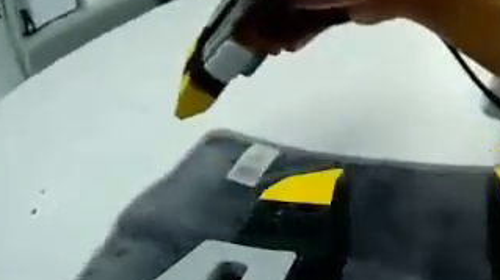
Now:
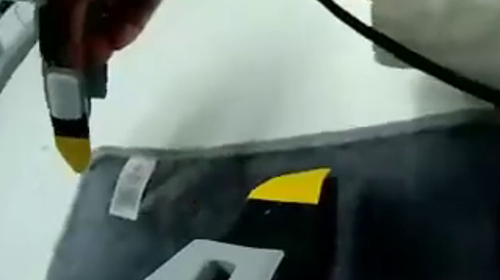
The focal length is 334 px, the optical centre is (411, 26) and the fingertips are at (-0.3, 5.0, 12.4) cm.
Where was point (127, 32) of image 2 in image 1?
[297, 41]
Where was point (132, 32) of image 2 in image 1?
[299, 43]
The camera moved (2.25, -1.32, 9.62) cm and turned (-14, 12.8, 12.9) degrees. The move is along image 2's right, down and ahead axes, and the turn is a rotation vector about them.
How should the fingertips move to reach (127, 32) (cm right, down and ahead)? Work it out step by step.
In image 1: (297, 41)
Lens distortion: too large to triangulate
Depth ≈ 13.9 cm
Right of the camera ≈ -16.3 cm
Down from the camera ≈ 0.3 cm
Offset = (right, down, depth) − fingertips = (-16.3, 0.3, 13.9) − (-0.3, 5.0, 12.4) = (-16.0, -4.7, 1.5) cm
Between the fingers? no
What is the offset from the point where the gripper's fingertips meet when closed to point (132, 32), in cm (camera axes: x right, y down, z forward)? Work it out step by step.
In image 1: (299, 43)
Lens distortion: too large to triangulate
Depth ≈ 14.2 cm
Right of the camera ≈ -16.1 cm
Down from the camera ≈ 0.3 cm
Offset = (right, down, depth) − fingertips = (-16.1, 0.3, 14.2) − (-0.3, 5.0, 12.4) = (-15.8, -4.7, 1.8) cm
Between the fingers? no
